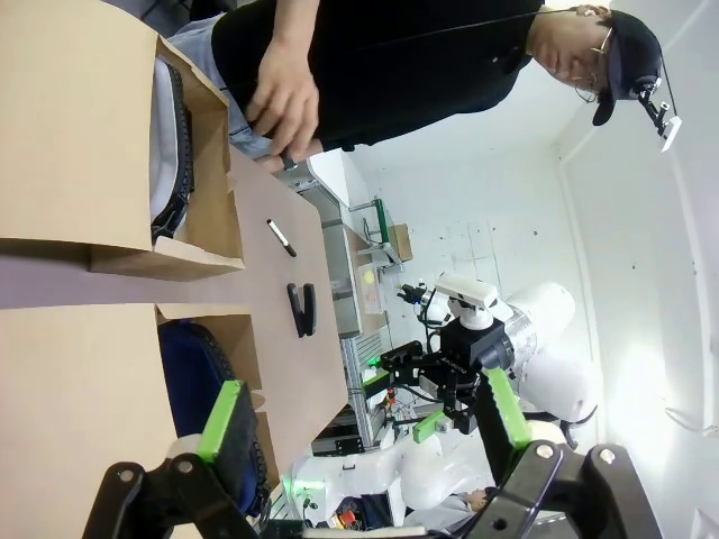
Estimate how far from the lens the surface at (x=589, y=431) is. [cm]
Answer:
The depth is 290.3 cm.
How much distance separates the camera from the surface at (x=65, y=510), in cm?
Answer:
Close to 18.3 cm.
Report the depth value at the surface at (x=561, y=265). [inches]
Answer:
The surface at (x=561, y=265) sits about 121.9 in away.
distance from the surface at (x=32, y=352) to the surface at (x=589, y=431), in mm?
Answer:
About 3692 mm.
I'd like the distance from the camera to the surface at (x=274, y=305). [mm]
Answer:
I'd say 769 mm.
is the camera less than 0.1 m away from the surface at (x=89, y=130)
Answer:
No.
